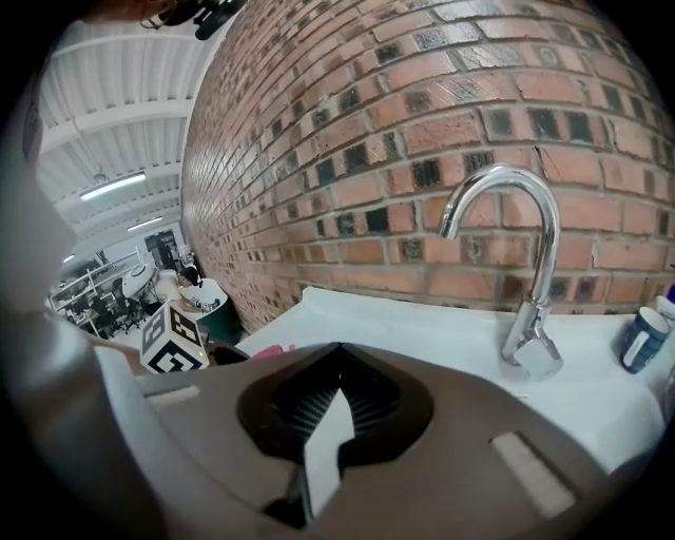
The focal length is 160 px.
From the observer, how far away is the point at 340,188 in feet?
1.006

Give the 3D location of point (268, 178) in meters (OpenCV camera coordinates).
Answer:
(-0.221, -0.271, 0.432)

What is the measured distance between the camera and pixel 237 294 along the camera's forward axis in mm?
1248

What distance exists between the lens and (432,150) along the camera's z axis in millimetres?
186

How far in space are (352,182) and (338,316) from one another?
319 mm

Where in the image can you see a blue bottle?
(642, 339)

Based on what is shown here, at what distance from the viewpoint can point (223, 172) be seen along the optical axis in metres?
0.638

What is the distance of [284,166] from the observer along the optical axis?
374 mm

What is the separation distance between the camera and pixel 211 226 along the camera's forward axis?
3.581 feet

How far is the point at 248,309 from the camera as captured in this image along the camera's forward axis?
1181 millimetres

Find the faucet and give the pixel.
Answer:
[547,252]

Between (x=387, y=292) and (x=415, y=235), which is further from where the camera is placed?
(x=387, y=292)

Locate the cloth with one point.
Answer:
(269,351)

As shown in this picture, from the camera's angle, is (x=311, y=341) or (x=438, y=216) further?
(x=311, y=341)

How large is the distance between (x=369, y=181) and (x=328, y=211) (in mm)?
117

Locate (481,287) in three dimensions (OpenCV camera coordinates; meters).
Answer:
(0.235, 0.035, 0.212)

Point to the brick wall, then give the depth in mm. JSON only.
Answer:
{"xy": [401, 138], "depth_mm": 205}

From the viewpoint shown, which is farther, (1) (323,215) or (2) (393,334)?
(1) (323,215)

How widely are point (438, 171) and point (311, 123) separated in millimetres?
285

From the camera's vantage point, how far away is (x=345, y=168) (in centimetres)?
28.2

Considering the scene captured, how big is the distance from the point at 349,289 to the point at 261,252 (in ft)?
1.455
